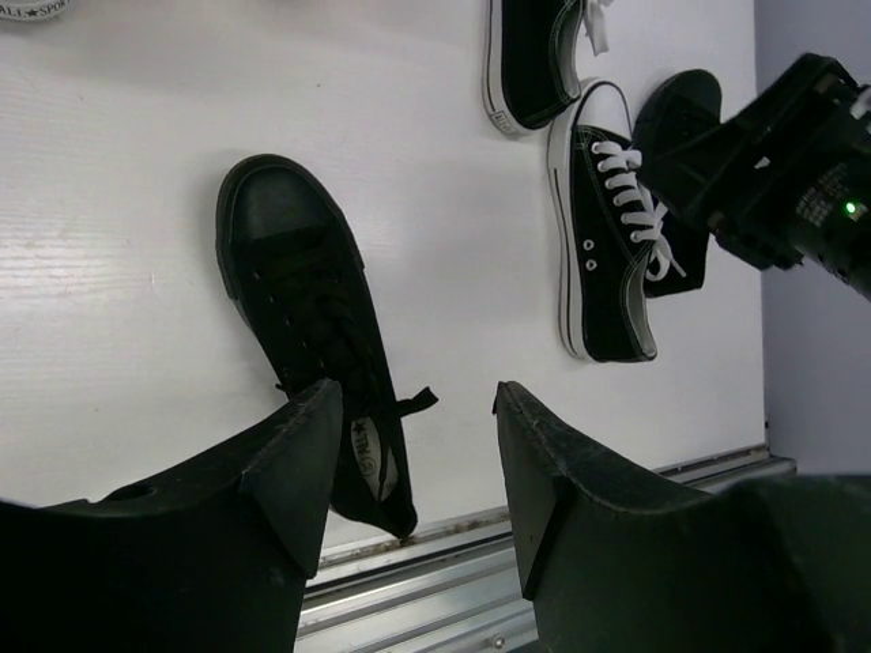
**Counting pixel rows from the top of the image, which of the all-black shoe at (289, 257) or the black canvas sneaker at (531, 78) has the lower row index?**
The black canvas sneaker.

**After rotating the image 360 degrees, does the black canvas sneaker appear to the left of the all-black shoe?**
No.

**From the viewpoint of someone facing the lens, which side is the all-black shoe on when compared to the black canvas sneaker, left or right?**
Right.

